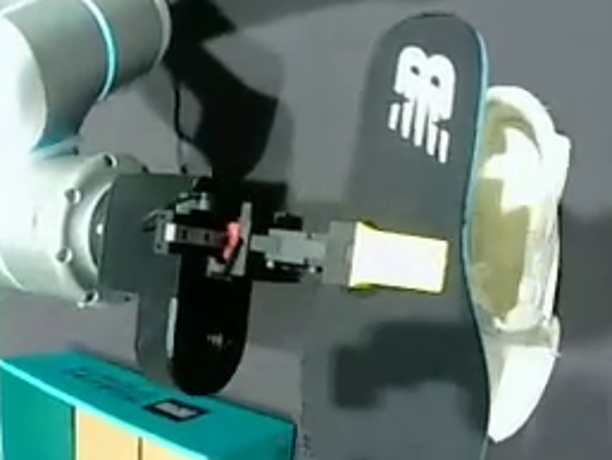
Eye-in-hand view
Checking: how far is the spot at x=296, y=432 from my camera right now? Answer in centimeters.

Depth: 49.9 centimeters.

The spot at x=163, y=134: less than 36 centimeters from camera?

no

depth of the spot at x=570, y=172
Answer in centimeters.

It's roughly 41.3 centimeters from the lens.

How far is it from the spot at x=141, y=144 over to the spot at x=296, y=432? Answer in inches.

About 16.5 inches apart.

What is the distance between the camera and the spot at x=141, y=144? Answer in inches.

Roughly 25.7 inches.

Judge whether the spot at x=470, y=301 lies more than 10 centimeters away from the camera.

yes

